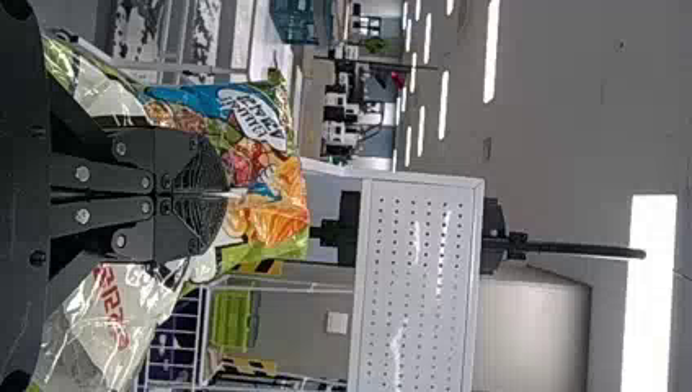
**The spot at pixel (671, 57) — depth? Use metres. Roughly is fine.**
Looks like 1.82 m.

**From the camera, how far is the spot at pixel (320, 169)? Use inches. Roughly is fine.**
About 20 in.

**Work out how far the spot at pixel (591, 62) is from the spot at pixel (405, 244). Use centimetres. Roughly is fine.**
~268 cm

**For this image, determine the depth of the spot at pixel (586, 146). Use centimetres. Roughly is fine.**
I'd estimate 239 cm.

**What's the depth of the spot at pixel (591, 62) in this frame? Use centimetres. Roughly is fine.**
Roughly 244 cm from the viewpoint.

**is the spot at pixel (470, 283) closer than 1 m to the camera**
Yes

